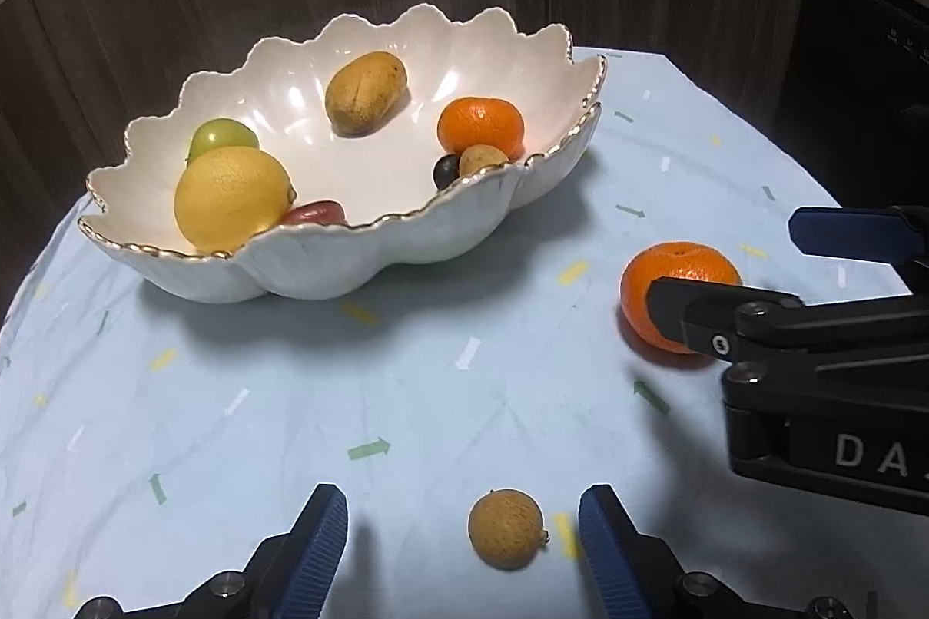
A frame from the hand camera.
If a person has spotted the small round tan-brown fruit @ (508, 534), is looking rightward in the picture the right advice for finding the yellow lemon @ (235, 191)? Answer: no
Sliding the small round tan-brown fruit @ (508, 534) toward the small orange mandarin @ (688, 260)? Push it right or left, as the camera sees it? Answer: right
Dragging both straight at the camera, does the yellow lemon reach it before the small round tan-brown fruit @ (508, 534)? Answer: no
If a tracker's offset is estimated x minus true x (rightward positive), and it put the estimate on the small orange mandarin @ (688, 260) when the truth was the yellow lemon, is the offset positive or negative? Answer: positive
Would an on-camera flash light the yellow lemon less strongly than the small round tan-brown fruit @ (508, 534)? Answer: yes
